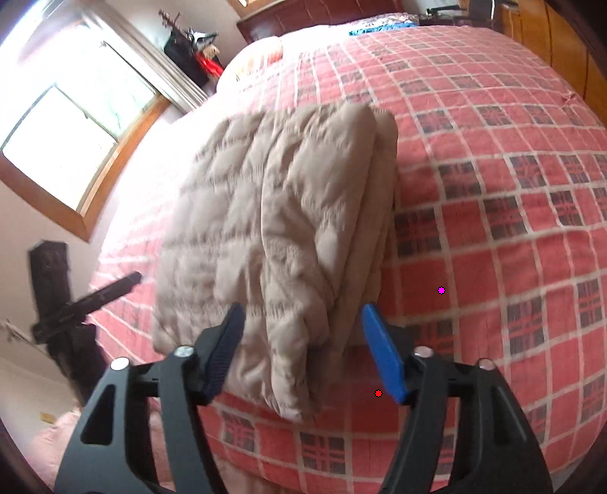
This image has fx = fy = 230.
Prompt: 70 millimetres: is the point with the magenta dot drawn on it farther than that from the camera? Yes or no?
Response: yes

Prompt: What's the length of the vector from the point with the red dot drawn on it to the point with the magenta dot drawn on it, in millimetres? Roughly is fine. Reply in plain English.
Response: A string stretched from the point with the red dot drawn on it to the point with the magenta dot drawn on it would measure 89 millimetres.

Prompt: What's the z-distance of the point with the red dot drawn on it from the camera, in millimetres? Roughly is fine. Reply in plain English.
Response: Relative to the camera, the point with the red dot drawn on it sits at a depth of 140 millimetres.

